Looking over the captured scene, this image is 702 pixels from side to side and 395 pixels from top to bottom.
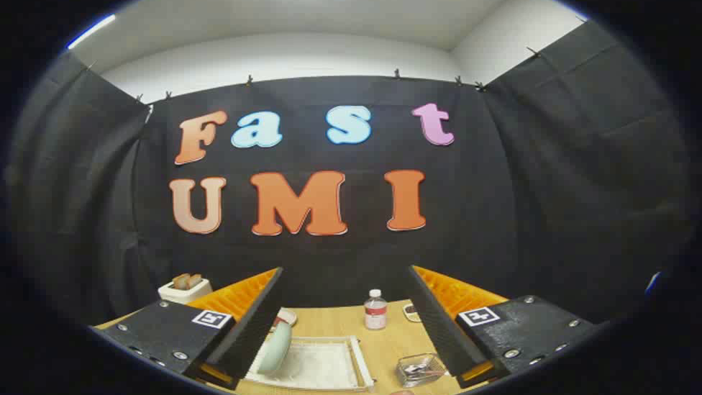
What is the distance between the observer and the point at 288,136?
2.872 ft

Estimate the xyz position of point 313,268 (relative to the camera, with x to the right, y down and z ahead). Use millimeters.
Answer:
(-135, 295, 815)

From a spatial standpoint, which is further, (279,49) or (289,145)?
(279,49)

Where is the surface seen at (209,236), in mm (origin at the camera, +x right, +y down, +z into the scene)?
(-558, 183, 805)

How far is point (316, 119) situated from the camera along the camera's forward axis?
2.931ft

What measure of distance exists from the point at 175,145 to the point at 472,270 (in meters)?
1.45

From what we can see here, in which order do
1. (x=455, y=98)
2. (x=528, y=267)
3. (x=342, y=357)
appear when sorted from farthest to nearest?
(x=455, y=98) → (x=528, y=267) → (x=342, y=357)

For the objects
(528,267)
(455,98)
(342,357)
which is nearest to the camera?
(342,357)

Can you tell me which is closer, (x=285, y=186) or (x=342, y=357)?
(x=342, y=357)

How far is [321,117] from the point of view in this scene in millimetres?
896

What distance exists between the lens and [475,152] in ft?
3.02

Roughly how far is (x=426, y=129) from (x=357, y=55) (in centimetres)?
70.0

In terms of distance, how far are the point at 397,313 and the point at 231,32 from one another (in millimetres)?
1995

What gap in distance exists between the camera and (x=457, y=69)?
1208 mm

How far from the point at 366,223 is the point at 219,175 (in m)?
0.62

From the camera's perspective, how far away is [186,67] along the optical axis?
3.247 ft

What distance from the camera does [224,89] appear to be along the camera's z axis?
2.893 ft

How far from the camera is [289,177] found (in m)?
0.85

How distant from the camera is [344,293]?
808mm

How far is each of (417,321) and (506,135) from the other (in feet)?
3.18

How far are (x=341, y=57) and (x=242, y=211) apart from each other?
1.08m

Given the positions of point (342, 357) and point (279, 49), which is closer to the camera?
point (342, 357)

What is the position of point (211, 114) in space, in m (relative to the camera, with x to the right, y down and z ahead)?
(-0.625, -0.428, 0.866)
